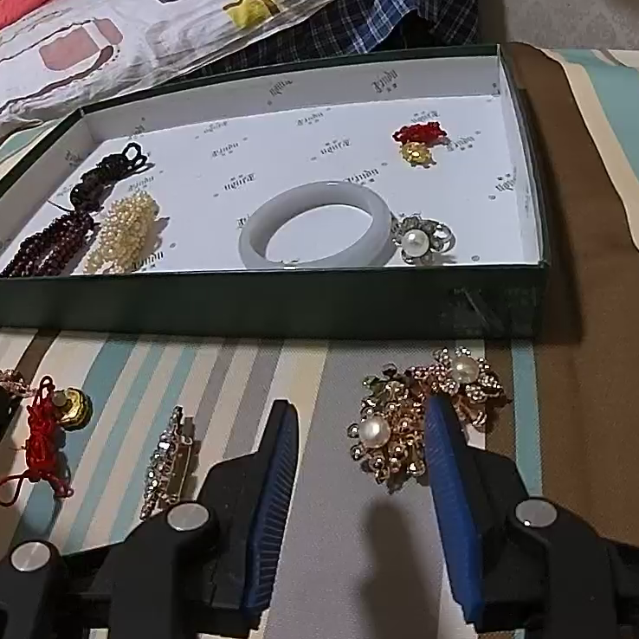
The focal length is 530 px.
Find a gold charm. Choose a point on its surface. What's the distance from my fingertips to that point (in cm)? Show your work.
Where the fingertips would meet: pixel (362, 431), depth: about 12.9 cm
Gold charm: pixel (385, 435), depth: about 14.9 cm
Ahead = object depth - fingertip depth = 14.9 - 12.9 = 2.0 cm
Right of the fingertips: about 0.7 cm
Down from the fingertips: about 0.7 cm
Distance = sqrt(ahead^2 + right^2 + down^2) = sqrt(2.0^2 + 0.7^2 + 0.7^2) = 2.2 cm
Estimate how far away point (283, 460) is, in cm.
9.5
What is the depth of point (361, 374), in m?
0.182
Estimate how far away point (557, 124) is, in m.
0.279
